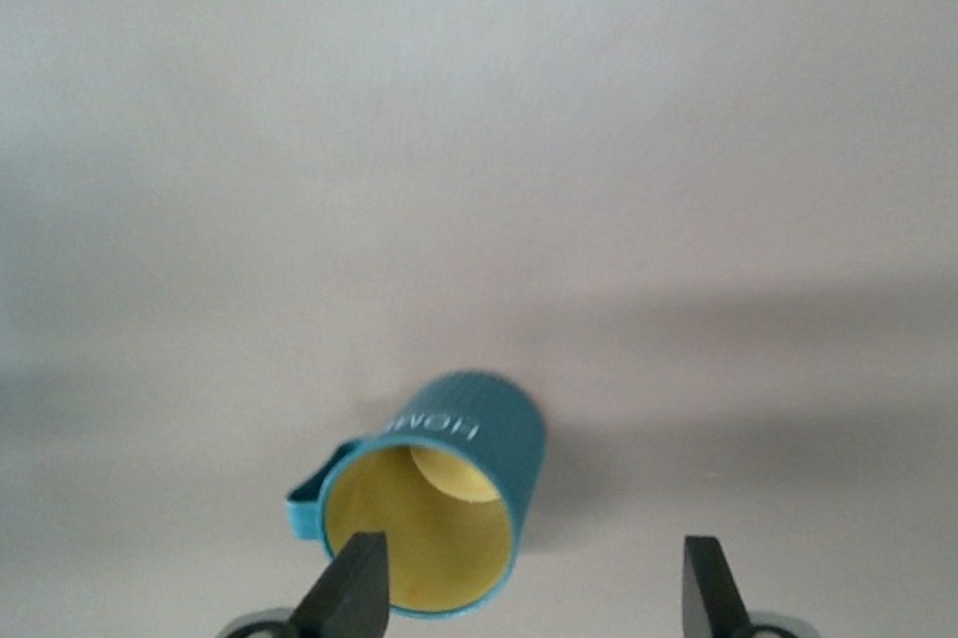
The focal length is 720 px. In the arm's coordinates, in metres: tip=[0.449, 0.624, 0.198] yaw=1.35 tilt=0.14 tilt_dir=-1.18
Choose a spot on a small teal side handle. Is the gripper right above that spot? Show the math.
Small teal side handle: pixel (296, 506)
Spot straight below the gripper: (609, 349)
Gap right in the image: about -0.137 m
Gap up in the image: about -0.060 m
Image right, in the arm's axes = (cos(yaw), sin(yaw)) = (cos(1.35), sin(1.35)) = (0.219, 0.976)
Image up, in the arm's axes = (-sin(yaw), cos(yaw)) = (-0.976, 0.219)
Move = gap right * image right + gap up * image up = -0.137 * (0.219, 0.976) + (-0.060) * (-0.976, 0.219) = (0.029, -0.147) m
New position = tip + move = (0.449, 0.624) + (0.029, -0.147) = (0.478, 0.477) m
Length of the move = sqrt(0.029^2 + (-0.147)^2) = 0.150 m
Lined up (within 0.02 m)? 0.150 >= 0.02, so no
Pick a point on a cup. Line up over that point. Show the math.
Cup: pixel (441, 480)
Spot straight below the gripper: (609, 349)
Gap right in the image: about -0.082 m
Gap up in the image: about -0.064 m
Image right, in the arm's axes = (cos(yaw), sin(yaw)) = (cos(1.35), sin(1.35)) = (0.219, 0.976)
Image up, in the arm's axes = (-sin(yaw), cos(yaw)) = (-0.976, 0.219)
Move = gap right * image right + gap up * image up = -0.082 * (0.219, 0.976) + (-0.064) * (-0.976, 0.219) = (0.045, -0.094) m
New position = tip + move = (0.449, 0.624) + (0.045, -0.094) = (0.494, 0.530) m
Length of the move = sqrt(0.045^2 + (-0.094)^2) = 0.104 m
Lined up already (within 0.02 m)? 0.104 >= 0.02, so no
